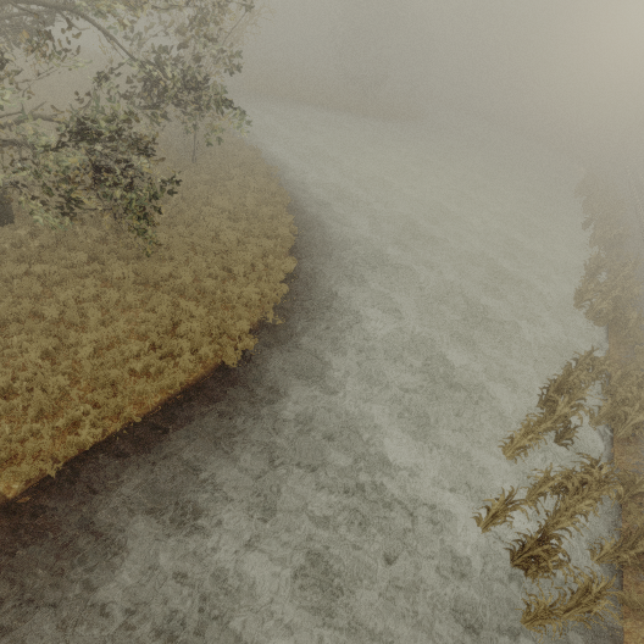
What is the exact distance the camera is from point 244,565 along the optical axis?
7.92 m

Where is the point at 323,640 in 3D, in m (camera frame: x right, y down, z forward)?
(0.02, 5.70, 7.43)

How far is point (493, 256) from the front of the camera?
22344mm

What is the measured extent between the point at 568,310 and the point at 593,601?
14.9 meters

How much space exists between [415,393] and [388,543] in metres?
4.70

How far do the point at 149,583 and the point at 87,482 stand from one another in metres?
2.37

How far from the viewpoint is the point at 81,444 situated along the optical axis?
849 cm

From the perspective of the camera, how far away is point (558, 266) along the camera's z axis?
23.6 meters

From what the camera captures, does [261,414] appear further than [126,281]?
No

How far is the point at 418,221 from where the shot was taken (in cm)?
2359

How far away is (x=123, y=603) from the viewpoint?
702 centimetres

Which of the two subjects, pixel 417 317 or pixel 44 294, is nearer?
pixel 44 294

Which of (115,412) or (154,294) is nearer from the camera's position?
(115,412)

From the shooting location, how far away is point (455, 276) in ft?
63.2

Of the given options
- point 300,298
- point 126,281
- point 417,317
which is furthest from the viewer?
point 417,317

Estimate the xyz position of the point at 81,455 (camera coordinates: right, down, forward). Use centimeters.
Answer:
(-516, 282, 847)

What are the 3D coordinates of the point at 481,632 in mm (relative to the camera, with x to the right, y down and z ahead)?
(3113, 6048, 8143)

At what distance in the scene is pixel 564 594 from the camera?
8454 mm

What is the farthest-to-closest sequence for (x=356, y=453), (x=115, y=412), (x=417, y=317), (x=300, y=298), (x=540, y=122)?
(x=540, y=122), (x=417, y=317), (x=300, y=298), (x=356, y=453), (x=115, y=412)
